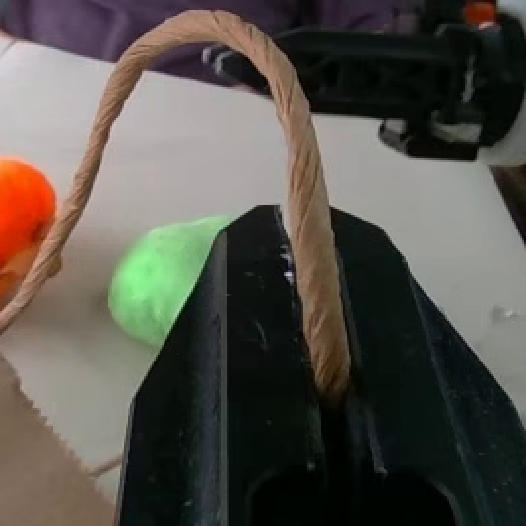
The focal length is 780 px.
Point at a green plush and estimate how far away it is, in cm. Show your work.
Location: (156, 278)
Endpoints: (126, 331), (187, 223)
Size in the image = √((187 - 126)² + (331 - 223)²) = 124 px
Physical size ≈ 5.8 cm
Distance = focal length × physical size / size in the image = 780 × 5.8 / 124 = 36.5 cm
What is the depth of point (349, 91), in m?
0.269
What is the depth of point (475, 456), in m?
0.061
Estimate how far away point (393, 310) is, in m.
0.070
